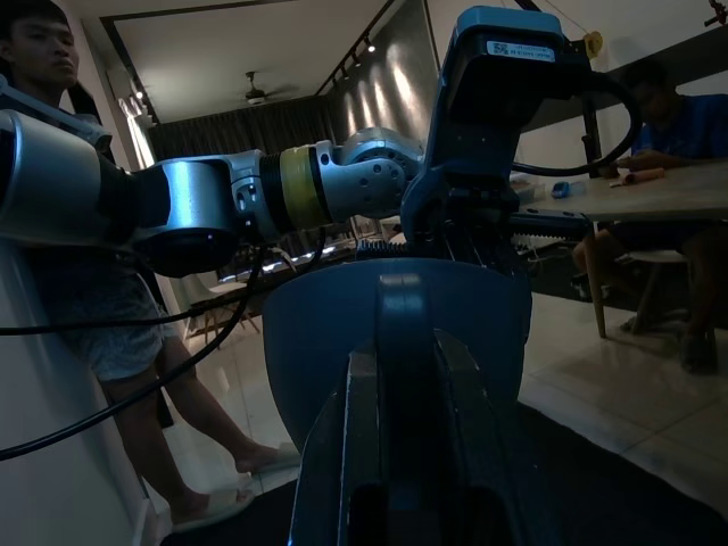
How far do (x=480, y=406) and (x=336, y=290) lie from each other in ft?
0.192

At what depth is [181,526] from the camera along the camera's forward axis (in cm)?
112.1

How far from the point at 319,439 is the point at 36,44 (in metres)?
1.210

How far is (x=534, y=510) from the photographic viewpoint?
0.064m

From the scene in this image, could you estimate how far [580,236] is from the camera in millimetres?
251

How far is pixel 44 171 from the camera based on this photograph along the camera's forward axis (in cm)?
26.6

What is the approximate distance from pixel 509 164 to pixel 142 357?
104.5 cm

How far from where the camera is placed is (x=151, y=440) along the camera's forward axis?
1.098m

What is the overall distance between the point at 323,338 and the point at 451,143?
15.9 centimetres

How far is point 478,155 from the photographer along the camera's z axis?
9.79 inches

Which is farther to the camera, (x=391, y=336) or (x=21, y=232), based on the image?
(x=21, y=232)

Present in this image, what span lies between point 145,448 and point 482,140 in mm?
1147

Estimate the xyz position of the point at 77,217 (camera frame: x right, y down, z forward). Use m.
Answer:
(-0.178, -0.029, 0.285)

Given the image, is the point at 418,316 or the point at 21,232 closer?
the point at 418,316

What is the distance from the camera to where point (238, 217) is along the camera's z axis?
330mm

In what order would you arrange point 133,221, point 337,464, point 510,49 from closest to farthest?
point 337,464, point 510,49, point 133,221

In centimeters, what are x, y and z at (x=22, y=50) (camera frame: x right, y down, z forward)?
(-70.6, -44.2, 95.2)

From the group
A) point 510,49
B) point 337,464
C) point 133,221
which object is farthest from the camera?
point 133,221

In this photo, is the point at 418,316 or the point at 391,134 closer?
the point at 418,316

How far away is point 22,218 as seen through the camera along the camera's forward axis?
10.58 inches

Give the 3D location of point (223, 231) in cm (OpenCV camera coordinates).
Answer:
(-9.6, -2.3, 31.4)

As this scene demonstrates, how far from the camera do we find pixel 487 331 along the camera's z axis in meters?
0.131

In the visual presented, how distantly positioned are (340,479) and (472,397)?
0.025 meters
